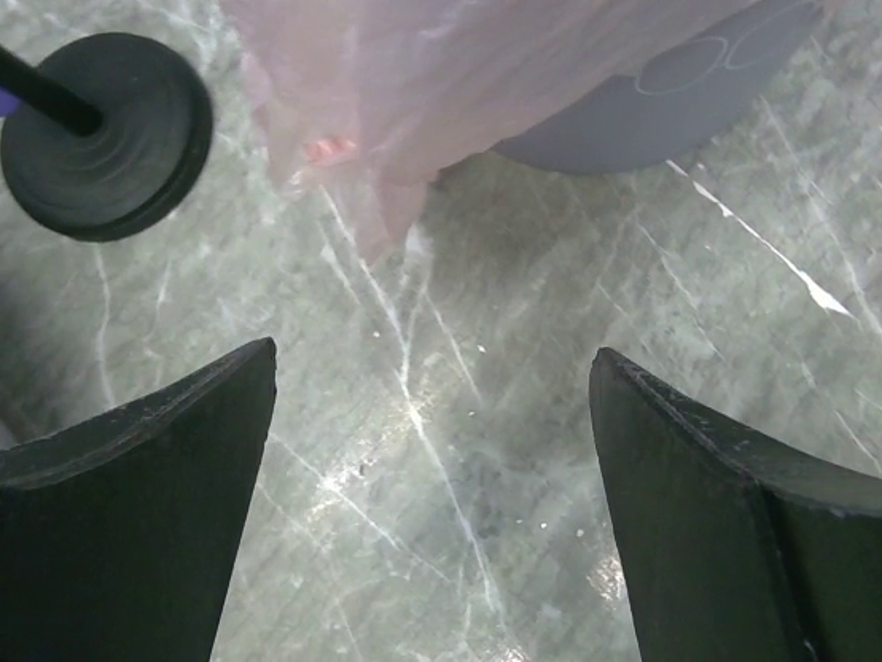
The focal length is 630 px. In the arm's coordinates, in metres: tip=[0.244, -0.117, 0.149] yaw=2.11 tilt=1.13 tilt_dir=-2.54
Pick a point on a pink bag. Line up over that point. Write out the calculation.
Pink bag: at (417, 29)
Going straight down, the gripper lands at: (486, 396)
Gap right in the picture ~ 0.007 m (measured parallel to the ground, though from here the point appears left of the landing spot)
Gap up in the picture ~ 0.051 m
Picture right, in the arm's axes = (cos(yaw), sin(yaw)) = (cos(2.11), sin(2.11)) = (-0.513, 0.858)
Picture up, in the arm's axes = (-sin(yaw), cos(yaw)) = (-0.858, -0.513)
Move = gap right * picture right + gap up * picture up = 0.007 * (-0.513, 0.858) + 0.051 * (-0.858, -0.513) = (-0.047, -0.020) m
Goal = tip + move = (0.244, -0.117) + (-0.047, -0.020) = (0.197, -0.137) m
Length of the move = sqrt((-0.047)**2 + (-0.020)**2) = 0.051 m
Lined up before the move (within 0.02 m)? 0.051 >= 0.02, so no
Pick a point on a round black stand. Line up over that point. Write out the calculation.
Round black stand: at (99, 185)
Going straight down, the gripper lands at: (486, 396)
Gap right in the picture ~ -0.194 m
Gap up in the picture ~ 0.103 m
Picture right, in the arm's axes = (cos(yaw), sin(yaw)) = (cos(2.11), sin(2.11)) = (-0.513, 0.858)
Picture up, in the arm's axes = (-sin(yaw), cos(yaw)) = (-0.858, -0.513)
Move = gap right * picture right + gap up * picture up = -0.194 * (-0.513, 0.858) + 0.103 * (-0.858, -0.513) = (0.011, -0.219) m
Goal = tip + move = (0.244, -0.117) + (0.011, -0.219) = (0.255, -0.336) m
Length of the move = sqrt(0.011**2 + (-0.219)**2) = 0.219 m
Lined up before the move (within 0.02 m)? 0.219 >= 0.02, so no
